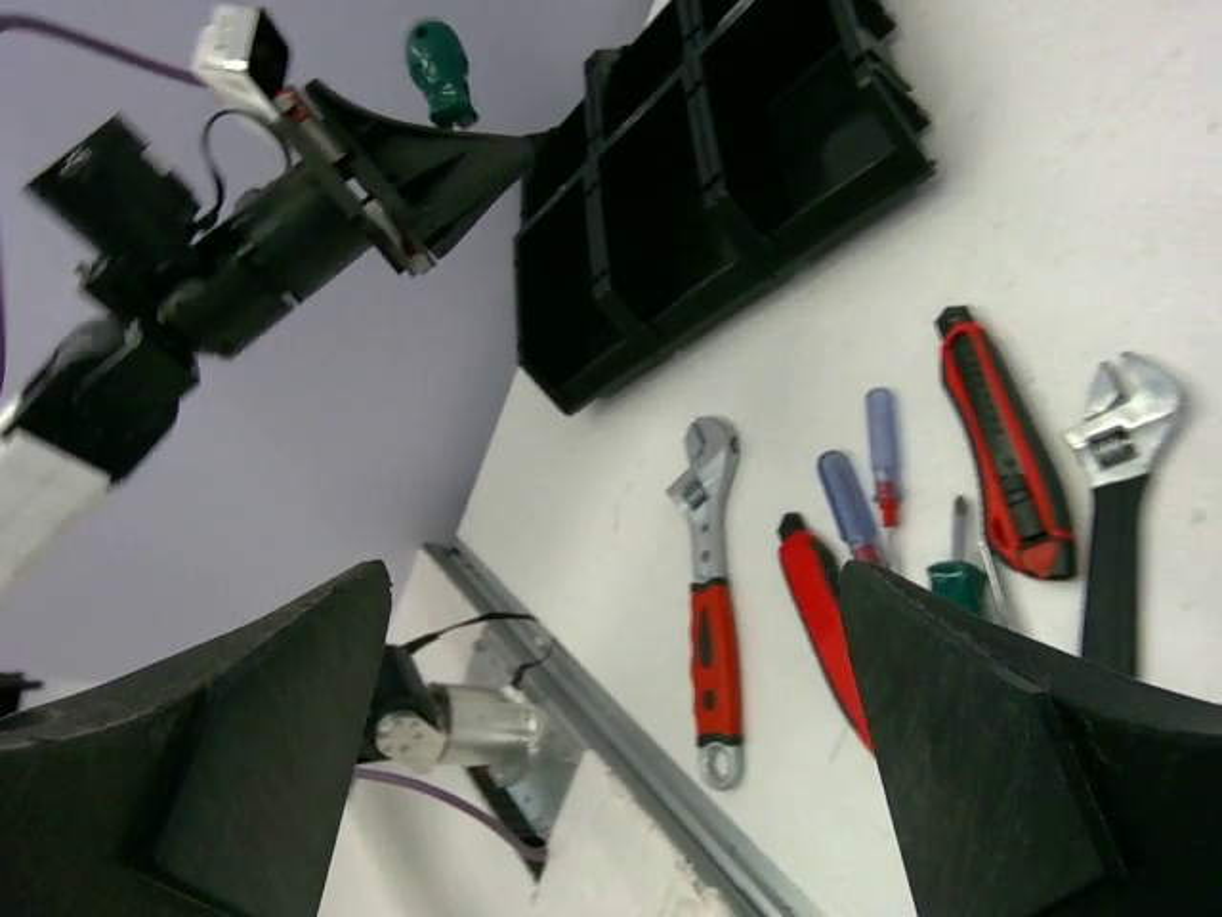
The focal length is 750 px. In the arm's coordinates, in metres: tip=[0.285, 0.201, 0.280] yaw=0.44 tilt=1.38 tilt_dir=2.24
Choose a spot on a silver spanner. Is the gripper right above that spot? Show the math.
Silver spanner: pixel (701, 488)
Where the gripper would land: (1125, 699)
Gap right in the image: about -0.227 m
Gap up in the image: about 0.171 m
Image right, in the arm's axes = (cos(yaw), sin(yaw)) = (cos(0.44), sin(0.44)) = (0.905, 0.426)
Image up, in the arm's axes = (-sin(yaw), cos(yaw)) = (-0.426, 0.905)
Move = gap right * image right + gap up * image up = -0.227 * (0.905, 0.426) + 0.171 * (-0.426, 0.905) = (-0.278, 0.058) m
Goal = tip + move = (0.285, 0.201) + (-0.278, 0.058) = (0.007, 0.259) m
Distance to move = sqrt((-0.278)^2 + 0.058^2) = 0.284 m
Lined up (within 0.02 m)? 0.284 >= 0.02, so no
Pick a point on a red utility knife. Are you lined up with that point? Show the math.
Red utility knife: pixel (808, 562)
Where the gripper would land: (1125, 699)
Gap right in the image: about -0.142 m
Gap up in the image: about 0.093 m
Image right, in the arm's axes = (cos(yaw), sin(yaw)) = (cos(0.44), sin(0.44)) = (0.905, 0.426)
Image up, in the arm's axes = (-sin(yaw), cos(yaw)) = (-0.426, 0.905)
Move = gap right * image right + gap up * image up = -0.142 * (0.905, 0.426) + 0.093 * (-0.426, 0.905) = (-0.168, 0.024) m
Goal = tip + move = (0.285, 0.201) + (-0.168, 0.024) = (0.117, 0.225) m
Distance to move = sqrt((-0.168)^2 + 0.024^2) = 0.170 m
Lined up (within 0.02 m)? 0.170 >= 0.02, so no
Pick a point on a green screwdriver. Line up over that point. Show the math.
Green screwdriver: pixel (957, 581)
Where the gripper would land: (1125, 699)
Gap right in the image: about -0.052 m
Gap up in the image: about 0.060 m
Image right, in the arm's axes = (cos(yaw), sin(yaw)) = (cos(0.44), sin(0.44)) = (0.905, 0.426)
Image up, in the arm's axes = (-sin(yaw), cos(yaw)) = (-0.426, 0.905)
Move = gap right * image right + gap up * image up = -0.052 * (0.905, 0.426) + 0.060 * (-0.426, 0.905) = (-0.073, 0.032) m
Goal = tip + move = (0.285, 0.201) + (-0.073, 0.032) = (0.212, 0.233) m
Distance to move = sqrt((-0.073)^2 + 0.032^2) = 0.080 m
Lined up before the move (within 0.02 m)? 0.080 >= 0.02, so no
